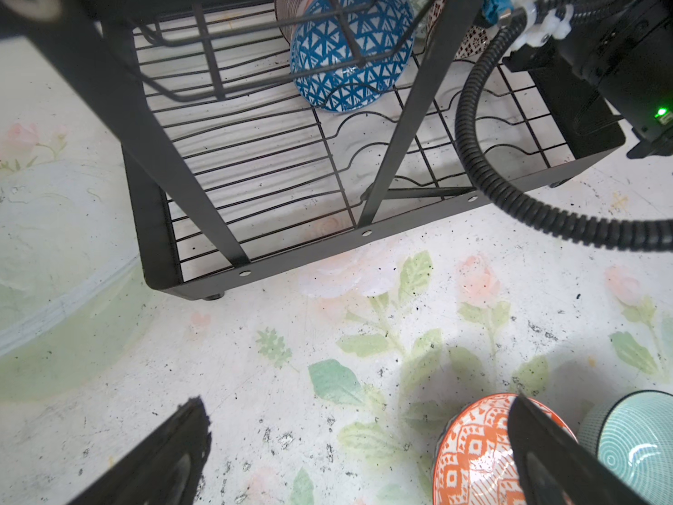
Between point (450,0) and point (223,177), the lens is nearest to point (450,0).
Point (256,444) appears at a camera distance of 0.255 m.
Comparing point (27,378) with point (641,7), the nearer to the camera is point (641,7).
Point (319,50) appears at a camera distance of 0.300 m.
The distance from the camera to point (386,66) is 0.303 m.
